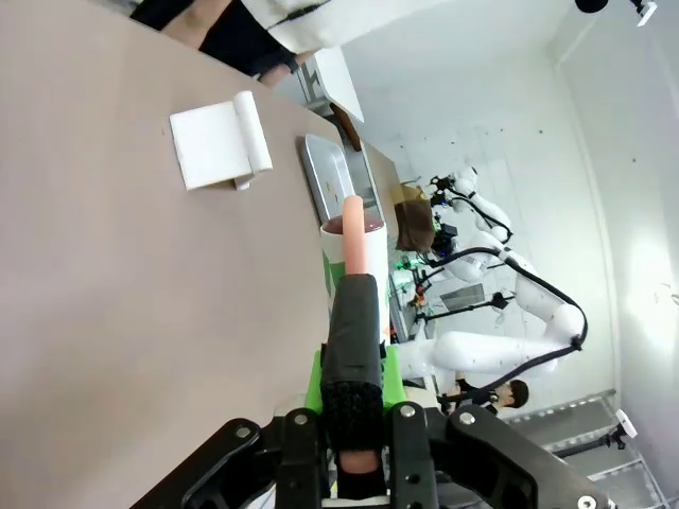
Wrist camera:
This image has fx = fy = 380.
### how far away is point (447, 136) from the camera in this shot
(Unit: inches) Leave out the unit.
158.2

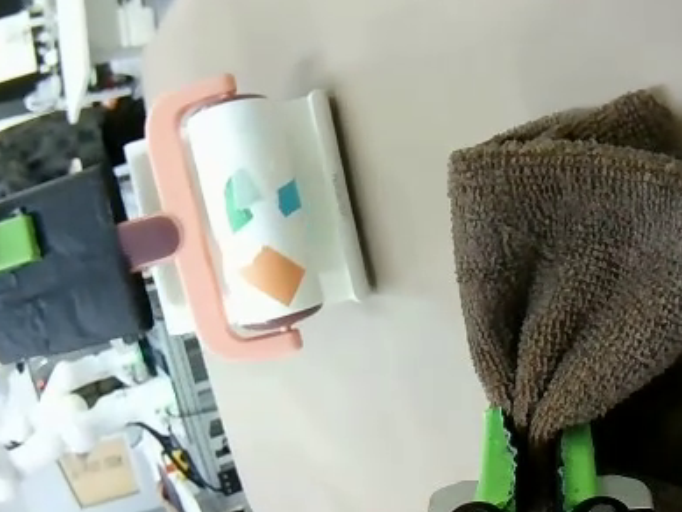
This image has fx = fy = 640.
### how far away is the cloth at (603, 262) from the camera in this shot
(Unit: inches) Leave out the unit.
5.1

